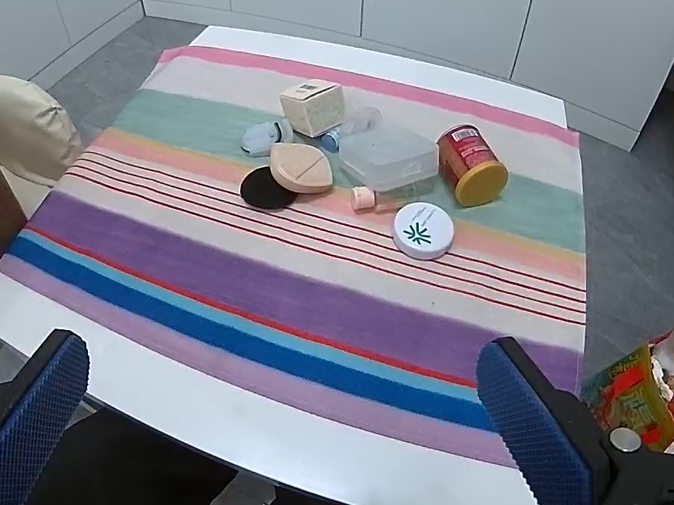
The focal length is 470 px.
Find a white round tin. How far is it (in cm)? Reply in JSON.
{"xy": [423, 232], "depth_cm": 40.1}
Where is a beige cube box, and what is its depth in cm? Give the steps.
Pixel: (312, 107)
Opposite edges: (286, 120), (344, 96)
Span in pixels = √((344 - 286)² + (120 - 96)²) = 63 px
Actual span ≈ 6.7 cm
Depth = focal length · actual span / span in pixels = 470 · 6.7 / 63 = 50.0 cm
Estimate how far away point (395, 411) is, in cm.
31.5
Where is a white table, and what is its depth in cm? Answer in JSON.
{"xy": [278, 438], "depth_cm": 30.8}
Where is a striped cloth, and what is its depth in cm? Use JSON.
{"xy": [278, 271], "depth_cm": 40.2}
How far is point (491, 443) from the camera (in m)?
0.289
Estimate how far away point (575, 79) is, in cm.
107.0
